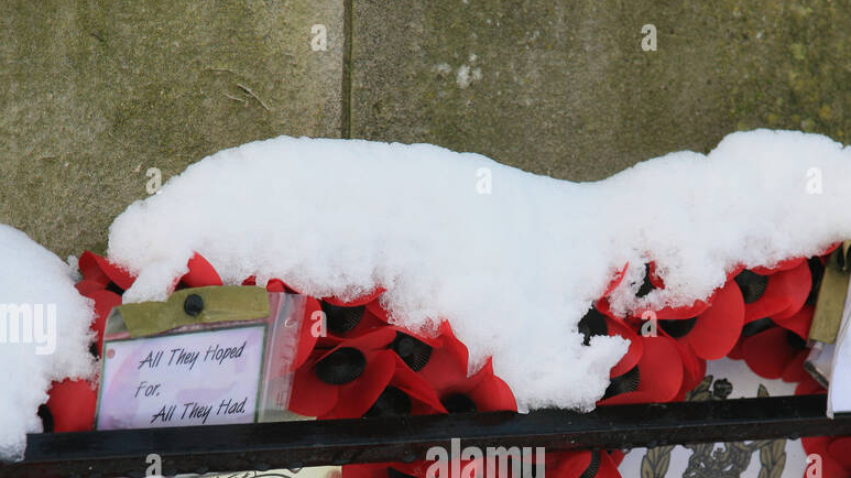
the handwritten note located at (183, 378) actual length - 87 mm.
